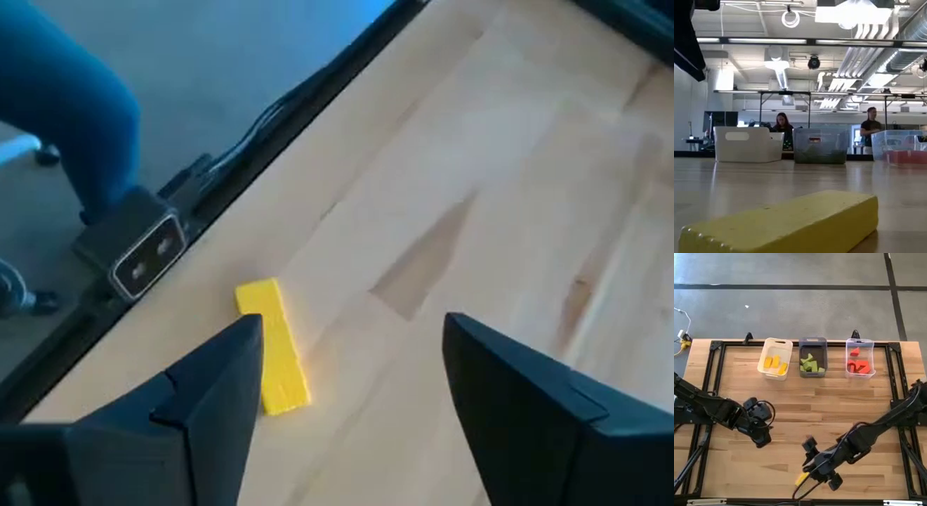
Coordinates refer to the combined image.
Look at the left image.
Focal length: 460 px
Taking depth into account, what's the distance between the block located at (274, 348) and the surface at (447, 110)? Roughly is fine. Approx. 9 in.
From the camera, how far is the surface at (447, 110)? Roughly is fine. Approx. 14 in.
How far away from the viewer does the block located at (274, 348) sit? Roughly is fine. Approx. 10 in.
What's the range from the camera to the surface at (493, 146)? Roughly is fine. Approx. 14 in.
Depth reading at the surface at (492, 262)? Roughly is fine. Approx. 12 in.
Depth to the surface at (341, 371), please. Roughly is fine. Approx. 10 in.
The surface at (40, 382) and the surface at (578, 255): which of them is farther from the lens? The surface at (578, 255).
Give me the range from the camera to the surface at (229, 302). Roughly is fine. Approx. 10 in.
